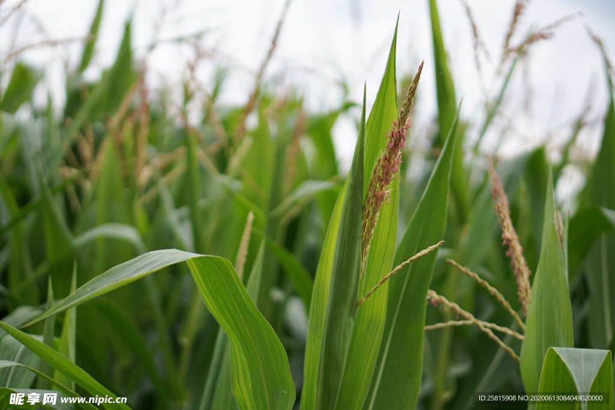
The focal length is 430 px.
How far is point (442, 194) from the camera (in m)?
0.551
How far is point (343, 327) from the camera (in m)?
0.443
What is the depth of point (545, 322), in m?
0.509
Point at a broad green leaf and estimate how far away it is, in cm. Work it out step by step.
Position in the image: (547, 302)
Edge pixels: (536, 391), (551, 171)
Span in the image = sqrt((551 - 536)**2 + (391 - 171)**2) = 221 px
Real span ~ 26.0 cm
Distance from the camera = focal length * real span / span in the image = 430 * 26.0 / 221 = 50.6 cm
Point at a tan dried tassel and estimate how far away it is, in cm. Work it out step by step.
Position in the image: (387, 169)
Edge pixels: (361, 274), (421, 62)
Span in the image = sqrt((421 - 361)**2 + (274 - 62)**2) = 220 px
Real span ~ 21.2 cm
Distance from the camera = focal length * real span / span in the image = 430 * 21.2 / 220 = 41.4 cm
